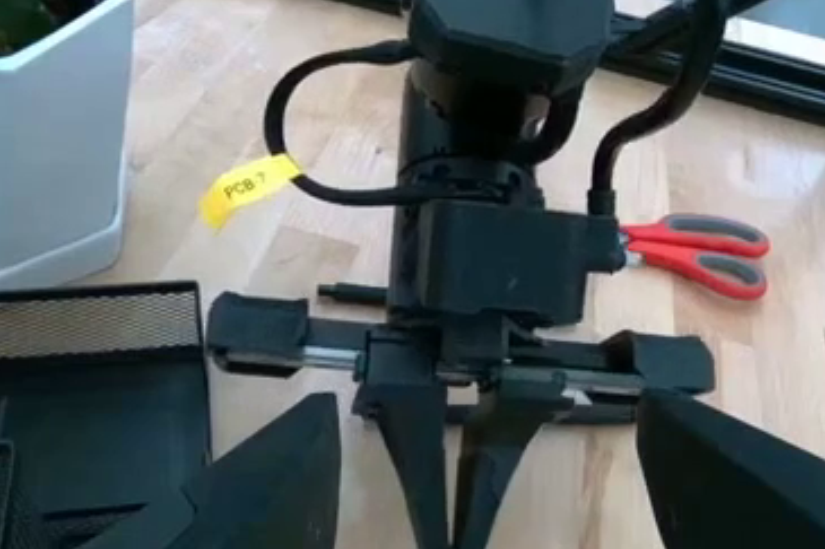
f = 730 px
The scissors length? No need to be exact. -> 0.08 m.
